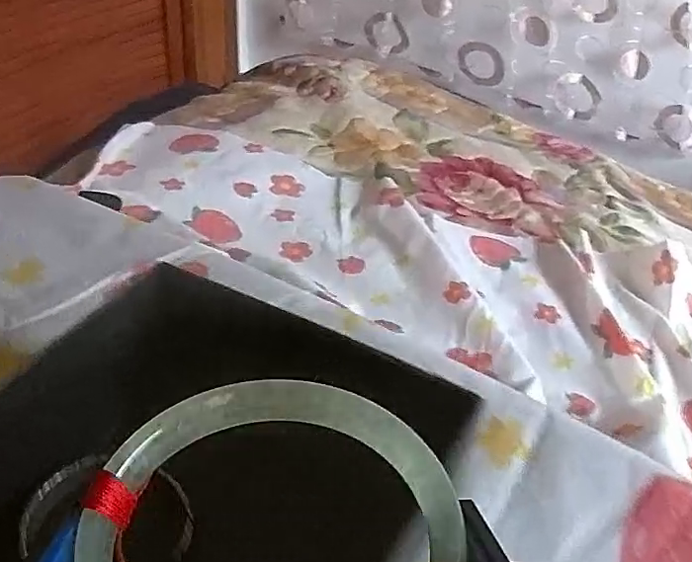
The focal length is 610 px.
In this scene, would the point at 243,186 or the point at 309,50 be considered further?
the point at 309,50

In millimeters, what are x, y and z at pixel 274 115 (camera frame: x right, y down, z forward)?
(-122, -298, 1056)

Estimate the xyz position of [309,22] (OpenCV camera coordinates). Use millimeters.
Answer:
(-105, -924, 2027)

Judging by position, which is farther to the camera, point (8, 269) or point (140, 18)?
point (140, 18)

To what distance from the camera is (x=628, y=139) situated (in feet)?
5.68

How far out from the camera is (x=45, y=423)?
0.18 meters

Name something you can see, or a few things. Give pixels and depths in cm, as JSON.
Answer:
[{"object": "black box", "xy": [34, 414], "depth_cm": 17.3}]

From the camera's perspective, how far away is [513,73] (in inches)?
71.04

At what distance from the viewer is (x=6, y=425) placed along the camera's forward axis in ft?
0.54

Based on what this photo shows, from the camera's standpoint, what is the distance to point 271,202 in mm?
860

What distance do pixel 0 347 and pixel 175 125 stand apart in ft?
2.68

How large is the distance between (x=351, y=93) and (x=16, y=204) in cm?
88.1

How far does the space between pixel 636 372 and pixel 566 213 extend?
1.226 ft

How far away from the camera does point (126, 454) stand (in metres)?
0.11

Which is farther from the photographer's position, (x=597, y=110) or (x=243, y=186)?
(x=597, y=110)

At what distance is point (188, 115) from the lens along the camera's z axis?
1053 mm

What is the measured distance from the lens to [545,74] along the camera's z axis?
5.769 ft

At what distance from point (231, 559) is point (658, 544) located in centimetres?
15.8
